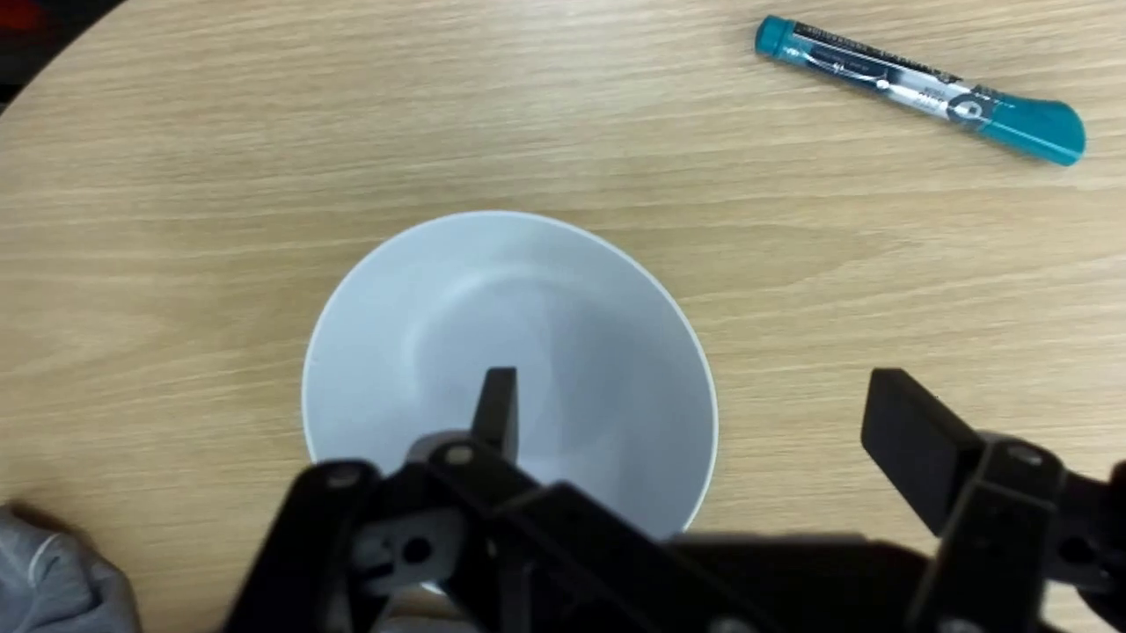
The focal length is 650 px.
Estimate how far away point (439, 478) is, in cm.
10.9
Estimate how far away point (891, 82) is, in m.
0.27
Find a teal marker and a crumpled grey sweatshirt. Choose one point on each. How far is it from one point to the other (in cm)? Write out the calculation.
Teal marker: pixel (915, 88), depth ~ 26.5 cm
Crumpled grey sweatshirt: pixel (62, 575), depth ~ 35.5 cm
Gap across the image ~ 48.2 cm
Depth gap = 35.5 - 26.5 = 9.0 cm
Distance = sqrt(gap across the image**2 + depth gap**2) = sqrt(48.2**2 + 9.0**2) = 49.0 cm
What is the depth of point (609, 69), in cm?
28.8
